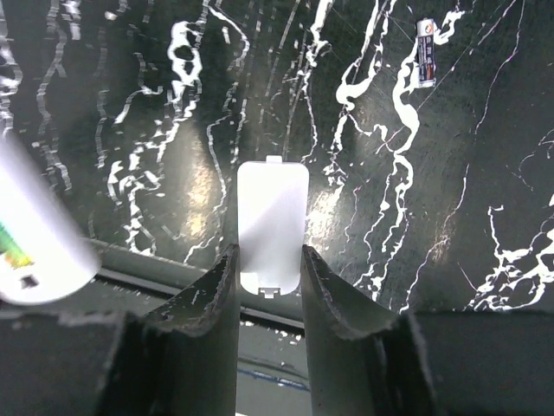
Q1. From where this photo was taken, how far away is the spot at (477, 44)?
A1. 0.227 m.

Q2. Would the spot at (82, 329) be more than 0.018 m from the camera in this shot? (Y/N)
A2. Y.

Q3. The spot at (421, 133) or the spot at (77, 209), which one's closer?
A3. The spot at (421, 133).

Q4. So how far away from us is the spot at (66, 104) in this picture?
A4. 0.282 m.

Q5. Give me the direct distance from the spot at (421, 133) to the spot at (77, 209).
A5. 0.307 m.

